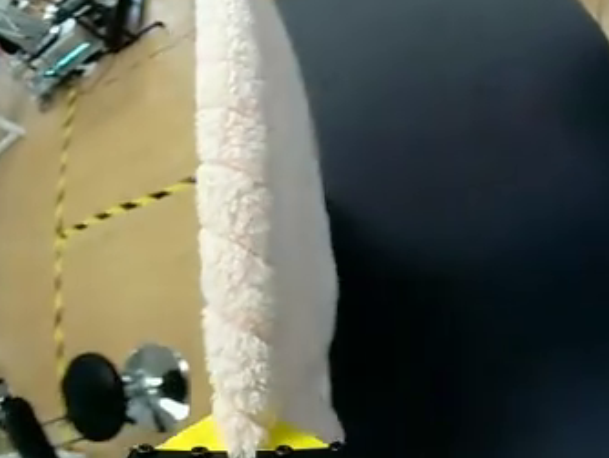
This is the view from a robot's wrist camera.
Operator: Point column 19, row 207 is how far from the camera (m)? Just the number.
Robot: 1.99
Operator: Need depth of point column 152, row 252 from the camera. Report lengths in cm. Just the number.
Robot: 153
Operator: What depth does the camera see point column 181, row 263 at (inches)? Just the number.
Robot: 58
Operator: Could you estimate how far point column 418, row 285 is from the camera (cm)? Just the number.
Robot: 45
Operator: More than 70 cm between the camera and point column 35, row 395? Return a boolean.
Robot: true
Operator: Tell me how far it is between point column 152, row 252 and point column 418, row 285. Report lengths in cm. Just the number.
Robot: 133
